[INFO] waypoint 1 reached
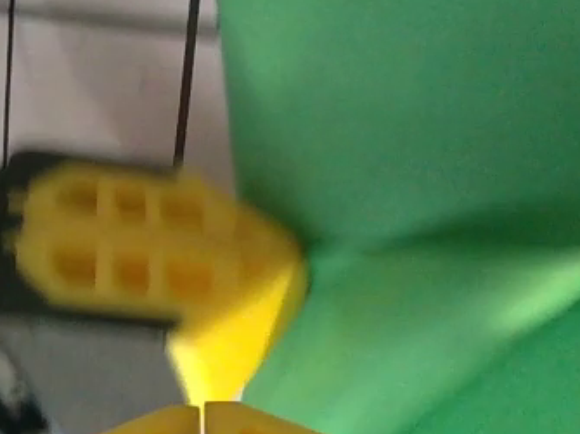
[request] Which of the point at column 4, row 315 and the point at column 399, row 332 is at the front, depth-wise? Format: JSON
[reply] {"value": "point at column 4, row 315"}
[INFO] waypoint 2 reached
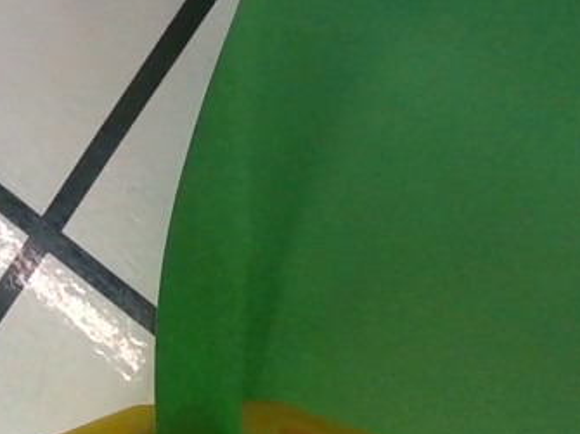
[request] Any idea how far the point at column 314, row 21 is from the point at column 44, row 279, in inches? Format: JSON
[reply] {"value_in": 2.3}
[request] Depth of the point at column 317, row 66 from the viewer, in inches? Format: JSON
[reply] {"value_in": 3.8}
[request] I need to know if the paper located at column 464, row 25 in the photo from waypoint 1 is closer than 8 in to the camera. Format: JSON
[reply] {"value": true}
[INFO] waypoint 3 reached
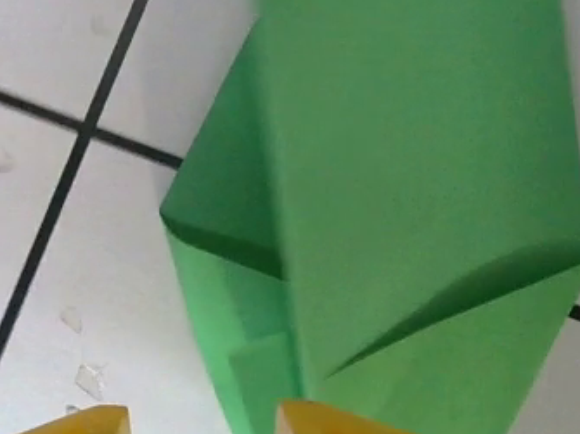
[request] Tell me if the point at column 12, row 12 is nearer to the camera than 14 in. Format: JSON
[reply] {"value": true}
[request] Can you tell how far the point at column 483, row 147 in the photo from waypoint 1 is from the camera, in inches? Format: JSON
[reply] {"value_in": 5.3}
